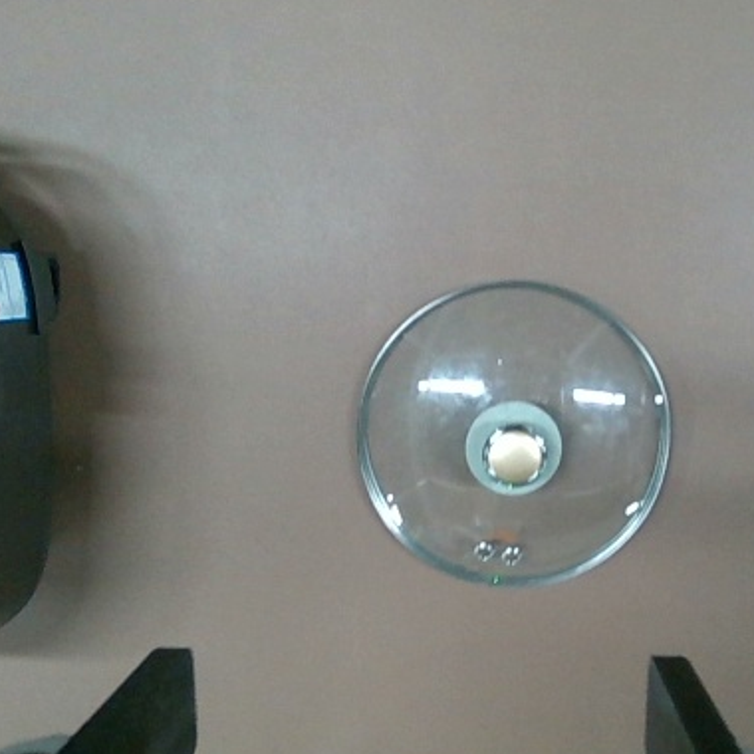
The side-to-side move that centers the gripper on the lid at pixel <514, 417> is forty-two millimetres to the right.
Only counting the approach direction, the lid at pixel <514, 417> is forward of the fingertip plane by four hundred millimetres.
